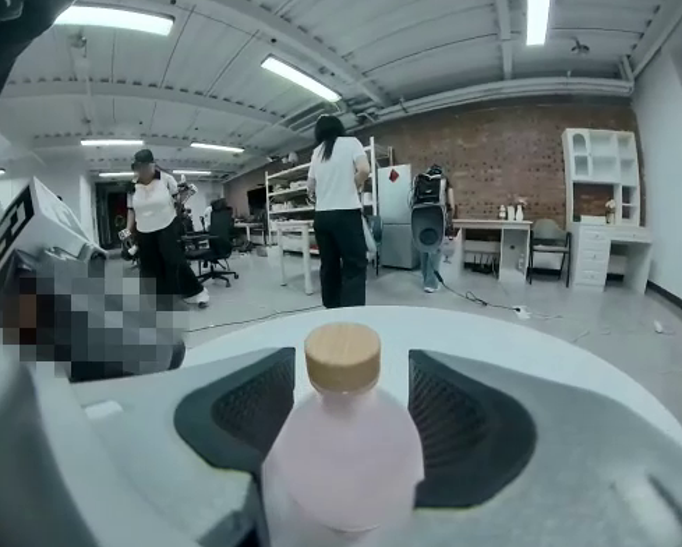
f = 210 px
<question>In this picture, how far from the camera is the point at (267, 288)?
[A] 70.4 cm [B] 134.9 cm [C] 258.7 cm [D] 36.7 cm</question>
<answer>[C] 258.7 cm</answer>
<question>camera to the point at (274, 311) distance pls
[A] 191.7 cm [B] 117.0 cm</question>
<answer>[A] 191.7 cm</answer>
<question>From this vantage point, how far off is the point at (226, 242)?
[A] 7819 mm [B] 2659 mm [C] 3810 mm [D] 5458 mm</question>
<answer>[B] 2659 mm</answer>
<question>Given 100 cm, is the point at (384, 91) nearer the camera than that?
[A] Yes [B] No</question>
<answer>[B] No</answer>
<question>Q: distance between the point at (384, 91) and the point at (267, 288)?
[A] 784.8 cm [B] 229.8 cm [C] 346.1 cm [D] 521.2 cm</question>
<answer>[C] 346.1 cm</answer>
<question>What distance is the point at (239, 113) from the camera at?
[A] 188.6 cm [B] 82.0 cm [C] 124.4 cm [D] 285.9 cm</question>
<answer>[D] 285.9 cm</answer>
